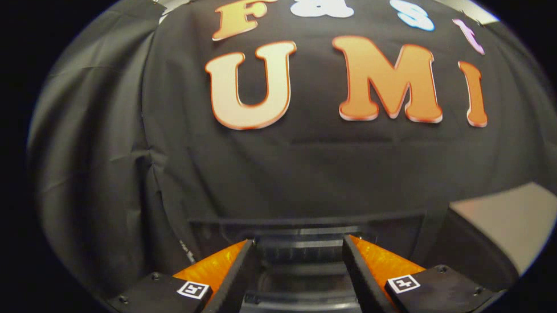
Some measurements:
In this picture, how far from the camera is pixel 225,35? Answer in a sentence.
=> In camera coordinates, pixel 225,35 has a depth of 0.603 m.
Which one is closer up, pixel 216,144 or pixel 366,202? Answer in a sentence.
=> Weighing pixel 216,144 against pixel 366,202 for camera distance, the nearer is pixel 366,202.
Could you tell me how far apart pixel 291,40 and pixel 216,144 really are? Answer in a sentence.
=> The distance of pixel 291,40 from pixel 216,144 is about 0.516 m.
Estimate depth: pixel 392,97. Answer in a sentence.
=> Pixel 392,97 sits 0.492 m from the camera.
